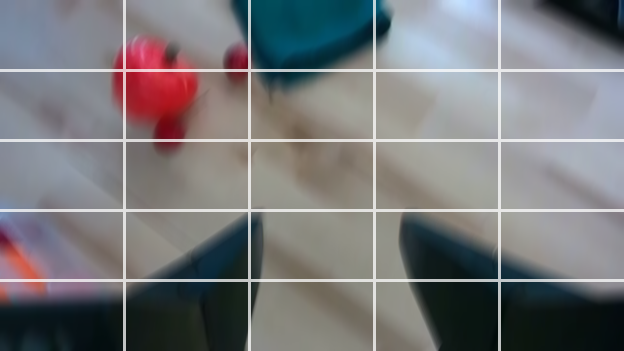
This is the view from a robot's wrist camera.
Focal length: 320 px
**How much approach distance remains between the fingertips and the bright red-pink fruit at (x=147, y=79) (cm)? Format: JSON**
{"answer_cm": 12.9}

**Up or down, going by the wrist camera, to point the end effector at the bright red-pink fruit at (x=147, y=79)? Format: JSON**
{"answer": "up"}

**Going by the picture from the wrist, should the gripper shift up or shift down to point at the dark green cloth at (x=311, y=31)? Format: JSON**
{"answer": "up"}

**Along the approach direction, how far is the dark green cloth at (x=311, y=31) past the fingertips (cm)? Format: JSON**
{"answer_cm": 20.1}

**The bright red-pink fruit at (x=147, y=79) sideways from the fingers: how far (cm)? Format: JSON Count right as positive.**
{"right_cm": -12.3}

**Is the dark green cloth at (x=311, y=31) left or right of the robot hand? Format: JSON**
{"answer": "left"}

